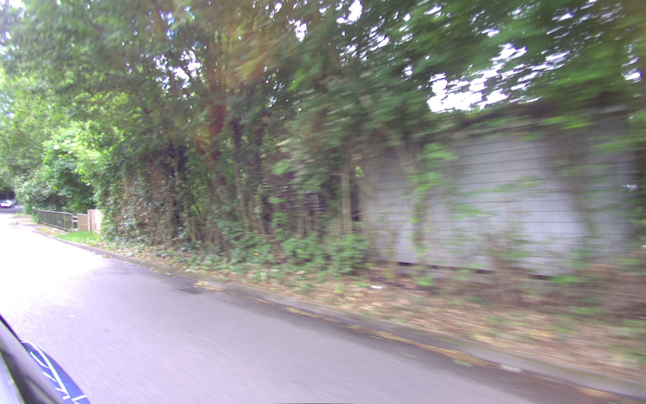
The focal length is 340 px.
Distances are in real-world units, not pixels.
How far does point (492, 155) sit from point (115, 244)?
465 inches

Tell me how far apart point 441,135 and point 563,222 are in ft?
5.93

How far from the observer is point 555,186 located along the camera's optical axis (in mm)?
3949

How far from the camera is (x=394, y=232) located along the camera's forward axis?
476cm

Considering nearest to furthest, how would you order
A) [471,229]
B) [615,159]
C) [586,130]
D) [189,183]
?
[615,159], [586,130], [471,229], [189,183]

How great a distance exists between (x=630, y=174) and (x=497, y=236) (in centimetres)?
129

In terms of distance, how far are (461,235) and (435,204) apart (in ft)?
2.46

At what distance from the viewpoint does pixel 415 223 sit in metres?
5.35

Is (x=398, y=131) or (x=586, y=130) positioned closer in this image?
(x=586, y=130)

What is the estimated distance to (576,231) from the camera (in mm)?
4024

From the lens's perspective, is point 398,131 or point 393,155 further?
point 393,155

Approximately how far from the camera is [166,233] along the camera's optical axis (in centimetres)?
948

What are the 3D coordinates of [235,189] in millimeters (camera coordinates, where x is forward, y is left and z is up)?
(7711, 1906, 267)

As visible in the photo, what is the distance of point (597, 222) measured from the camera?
3.32m

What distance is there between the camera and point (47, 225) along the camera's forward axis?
22527 millimetres

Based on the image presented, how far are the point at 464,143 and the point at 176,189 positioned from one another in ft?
23.3

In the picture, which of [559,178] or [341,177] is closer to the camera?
[559,178]

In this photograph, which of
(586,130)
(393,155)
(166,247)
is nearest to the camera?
(586,130)

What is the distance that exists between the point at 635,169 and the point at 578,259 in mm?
1097

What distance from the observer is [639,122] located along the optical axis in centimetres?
295

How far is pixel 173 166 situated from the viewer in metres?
8.98

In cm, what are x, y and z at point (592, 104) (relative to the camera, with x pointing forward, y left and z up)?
(326, -266, 91)

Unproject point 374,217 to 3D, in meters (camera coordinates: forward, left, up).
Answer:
(4.96, -0.84, -0.24)
